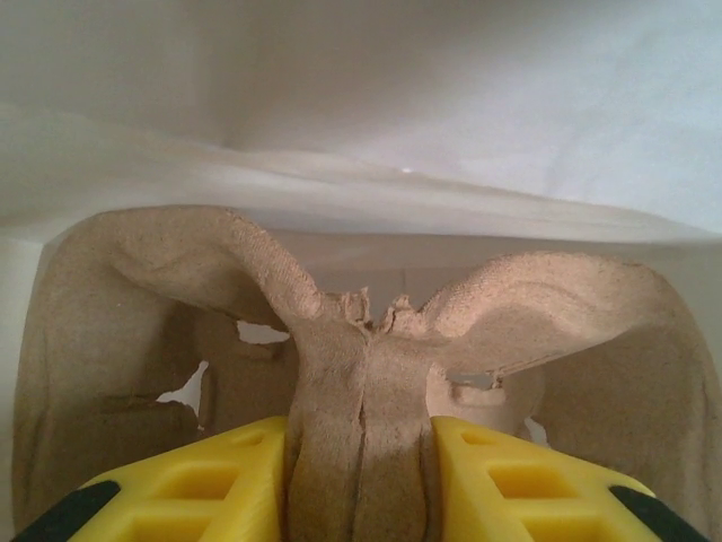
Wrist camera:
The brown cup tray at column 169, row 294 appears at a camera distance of 0.104 m.
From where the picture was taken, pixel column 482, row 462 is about 0.070 m away.
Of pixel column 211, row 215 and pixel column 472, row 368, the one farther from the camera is pixel column 472, row 368.
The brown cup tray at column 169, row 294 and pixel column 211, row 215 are 0.028 m apart.
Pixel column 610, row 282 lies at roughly 0.102 m from the camera.
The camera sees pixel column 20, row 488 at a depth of 0.105 m.
